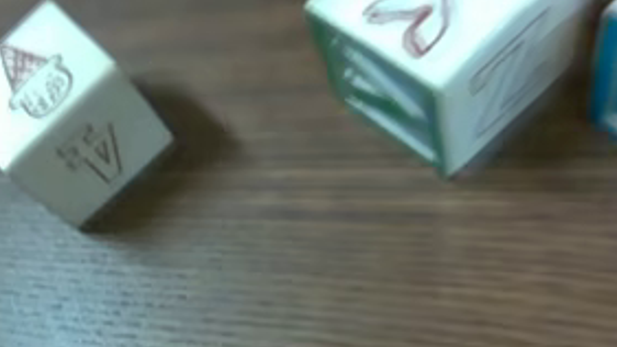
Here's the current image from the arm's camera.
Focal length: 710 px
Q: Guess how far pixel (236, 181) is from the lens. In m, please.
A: That's 0.149 m.
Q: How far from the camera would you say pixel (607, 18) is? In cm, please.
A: Estimated at 11.5 cm.
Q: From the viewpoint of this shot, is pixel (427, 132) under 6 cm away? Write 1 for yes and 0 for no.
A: 0
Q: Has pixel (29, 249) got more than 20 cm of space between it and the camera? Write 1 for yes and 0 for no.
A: 0
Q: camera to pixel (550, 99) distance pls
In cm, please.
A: Roughly 14.1 cm from the viewpoint.
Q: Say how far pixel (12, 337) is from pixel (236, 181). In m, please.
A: The distance is about 0.060 m.
